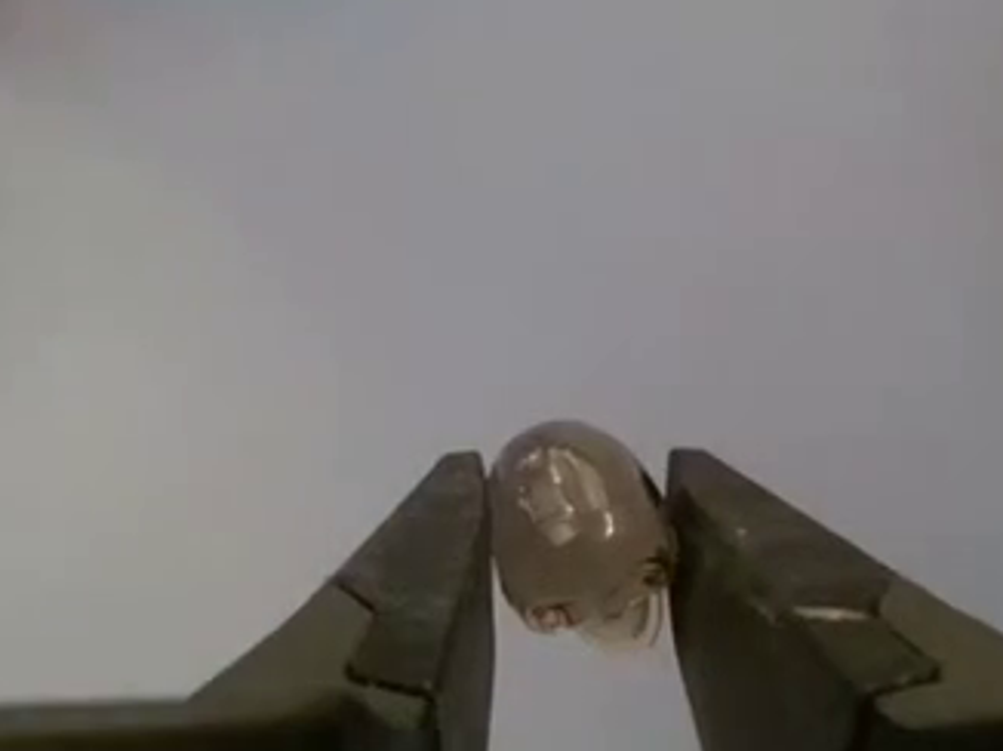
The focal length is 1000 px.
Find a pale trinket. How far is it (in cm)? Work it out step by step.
Location: (573, 534)
Edges: (583, 423), (583, 635)
Size in the image = 635 - 423 = 212 px
Physical size ≈ 2.0 cm
Depth = focal length × physical size / size in the image = 1000 × 2.0 / 212 = 9.4 cm
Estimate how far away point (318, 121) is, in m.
0.263
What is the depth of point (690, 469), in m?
0.099
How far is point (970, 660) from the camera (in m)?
0.062
